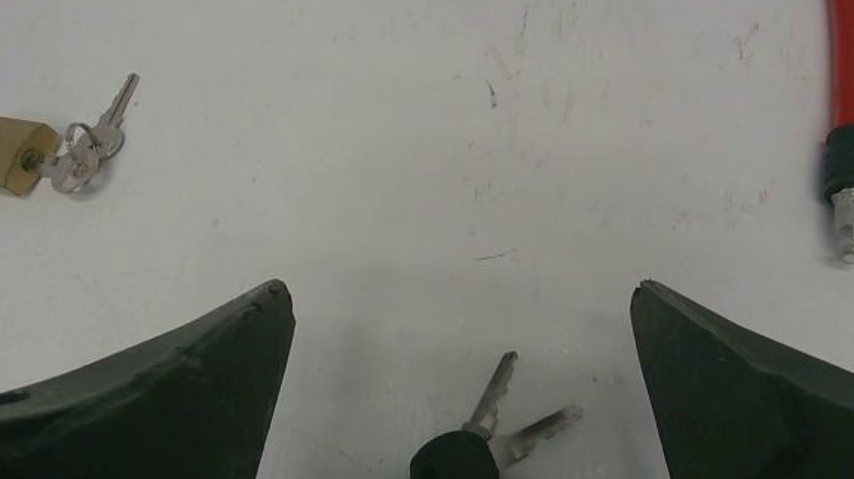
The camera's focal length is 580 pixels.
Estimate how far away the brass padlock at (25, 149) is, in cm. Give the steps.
Actual size: about 2.9 cm
Edge pixels: (25, 120), (25, 193)
Apparent size = 193 - 120 = 73 px
Depth = focal length * actual size / apparent size = 580 * 2.9 / 73 = 23.0 cm
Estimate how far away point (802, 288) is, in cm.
18.6
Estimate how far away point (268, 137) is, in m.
0.228
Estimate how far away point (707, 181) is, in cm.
20.5
